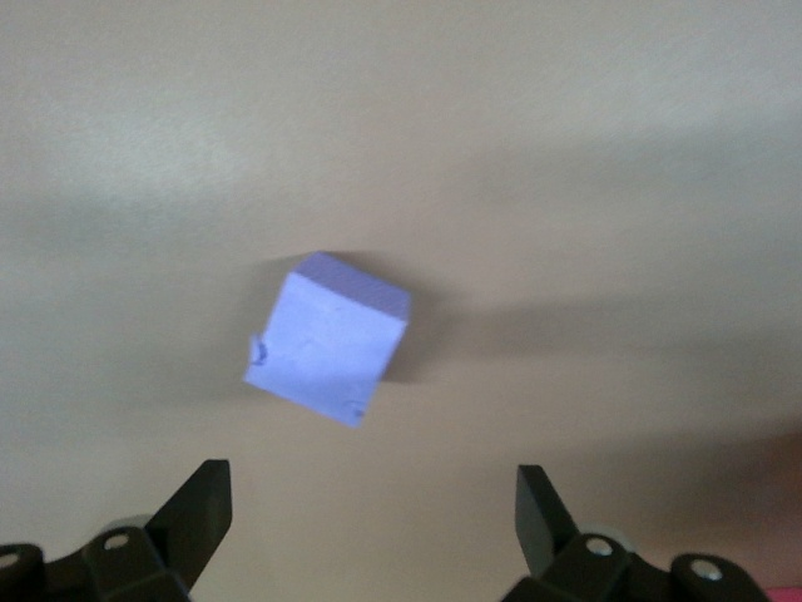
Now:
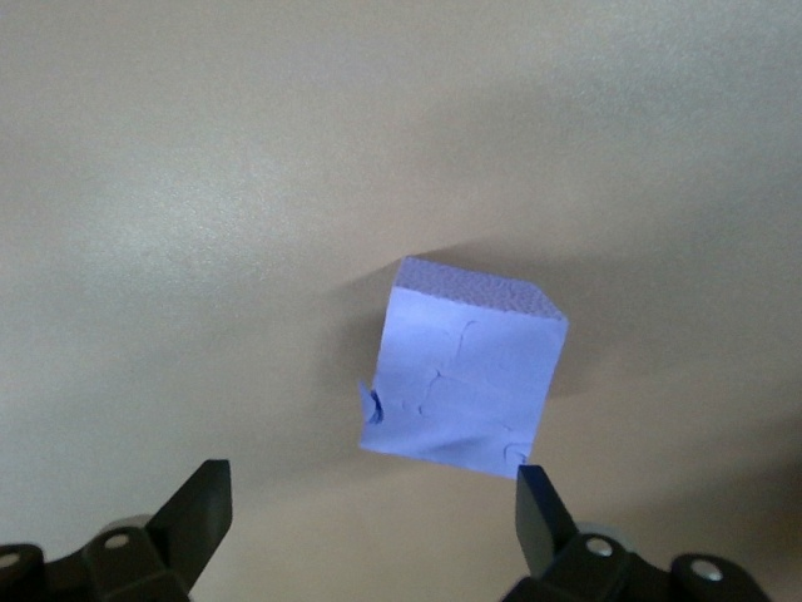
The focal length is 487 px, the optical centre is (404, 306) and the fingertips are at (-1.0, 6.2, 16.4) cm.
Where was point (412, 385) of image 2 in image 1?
[291, 344]
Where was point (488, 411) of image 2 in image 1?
[340, 374]
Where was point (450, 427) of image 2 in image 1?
[312, 379]
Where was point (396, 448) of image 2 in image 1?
[271, 386]
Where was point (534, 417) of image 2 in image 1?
[371, 384]
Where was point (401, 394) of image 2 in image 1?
[282, 348]
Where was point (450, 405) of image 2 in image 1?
[314, 364]
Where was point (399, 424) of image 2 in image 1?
[276, 370]
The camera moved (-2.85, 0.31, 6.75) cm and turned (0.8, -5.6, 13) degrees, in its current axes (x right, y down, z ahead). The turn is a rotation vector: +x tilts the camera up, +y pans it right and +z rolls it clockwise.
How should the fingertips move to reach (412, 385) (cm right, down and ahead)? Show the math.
Match in image 1: (291, 344)
Lens distortion: small
Without the rotation = (291, 344) rotated by (-0.8, 5.6, -13) degrees = (352, 369)
Disparity in x = 352 - 412 = -60 px
Pixels from centre = 352 - 404 = -52 px
Depth = (focal length × move right - pixels from centre × move ahead) / disparity = (487 × (-2.85) - (-52) × 6.75) / (-60) = (-1387.95 - (-351)) / (-60) = -1036.95 / (-60) = 17.3 cm
Right of the camera = (x - centre x) × depth / focal length = (412 - 404) × 17.3 / 487 = 0.3 cm
Down from the camera = (y - centre y) × depth / focal length = (385 - 306) × 17.3 / 487 = 2.8 cm
Offset = (right, down, depth) - fingertips = (0.3, 2.8, 17.3) - (-1.0, 6.2, 16.4) = (1.3, -3.4, 0.9) cm
Between the fingers? no
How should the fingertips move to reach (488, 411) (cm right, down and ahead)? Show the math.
Match in image 1: (340, 374)
Lens distortion: small
Without the rotation = (340, 374) rotated by (-0.8, 5.6, -13) degrees = (405, 388)
Disparity in x = 405 - 488 = -83 px
Pixels from centre = 405 - 404 = 1 px
Depth = (focal length × move right - pixels from centre × move ahead) / disparity = (487 × (-2.85) - 1 × 6.75) / (-83) = (-1387.95 - 6.75) / (-83) = -1394.7 / (-83) = 16.8 cm
Right of the camera = (x - centre x) × depth / focal length = (488 - 404) × 16.8 / 487 = 2.9 cm
Down from the camera = (y - centre y) × depth / focal length = (411 - 306) × 16.8 / 487 = 3.6 cm
Offset = (right, down, depth) - fingertips = (2.9, 3.6, 16.8) - (-1.0, 6.2, 16.4) = (3.9, -2.6, 0.4) cm
Between the fingers? no
